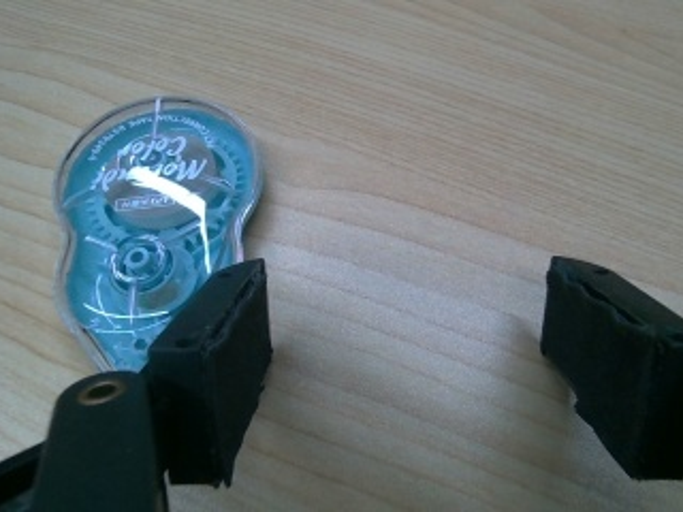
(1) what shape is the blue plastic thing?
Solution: rounded, like a figure eight
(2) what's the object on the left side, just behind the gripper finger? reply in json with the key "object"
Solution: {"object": "correction tape dispenser"}
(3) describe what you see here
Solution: a clear blue correction tape dispenser lies on a light wood-grain surface, with two black gripper fingers reaching in from the bottom of the view.
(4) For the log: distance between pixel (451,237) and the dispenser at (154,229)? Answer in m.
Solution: 0.075 m
